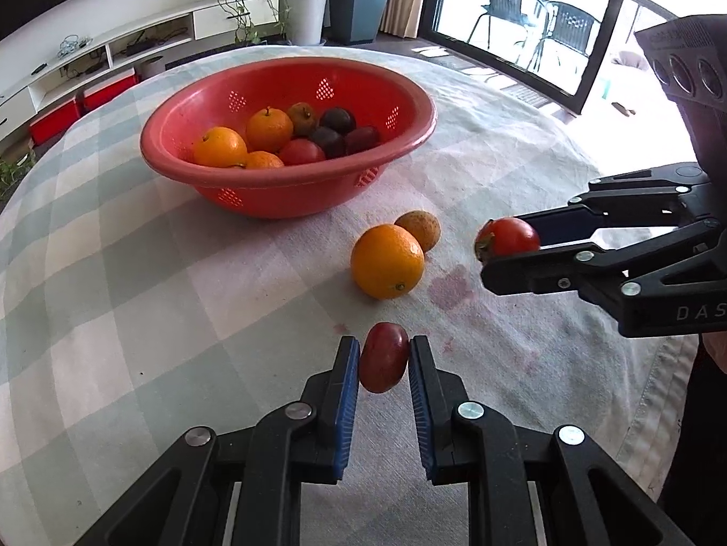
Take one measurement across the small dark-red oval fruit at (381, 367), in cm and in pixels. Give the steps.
Real size ≈ 2.7 cm
Endpoints: (375, 393), (393, 322)
Size in pixels = √((393 − 375)² + (393 − 322)²) = 73 px
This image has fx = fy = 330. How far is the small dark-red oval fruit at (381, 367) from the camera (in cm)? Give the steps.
Depth = focal length × real size / size in pixels = 330 × 2.7 / 73 = 12.2 cm
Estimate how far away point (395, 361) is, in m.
0.116
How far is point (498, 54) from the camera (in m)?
2.107
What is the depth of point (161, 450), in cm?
10.6
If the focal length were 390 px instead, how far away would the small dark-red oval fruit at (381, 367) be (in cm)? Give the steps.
Depth = focal length × real size / size in pixels = 390 × 2.7 / 73 = 14.4 cm
